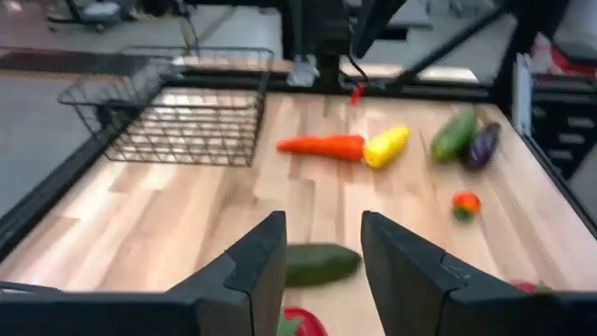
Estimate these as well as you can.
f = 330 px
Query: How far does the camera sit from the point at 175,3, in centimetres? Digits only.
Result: 101.5
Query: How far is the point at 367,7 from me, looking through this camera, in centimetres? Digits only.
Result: 26.7
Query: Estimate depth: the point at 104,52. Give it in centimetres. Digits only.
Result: 314.8
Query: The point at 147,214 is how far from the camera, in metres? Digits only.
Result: 0.443
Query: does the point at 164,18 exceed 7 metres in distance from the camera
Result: No
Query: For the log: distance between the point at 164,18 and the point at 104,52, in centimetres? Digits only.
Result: 110.3
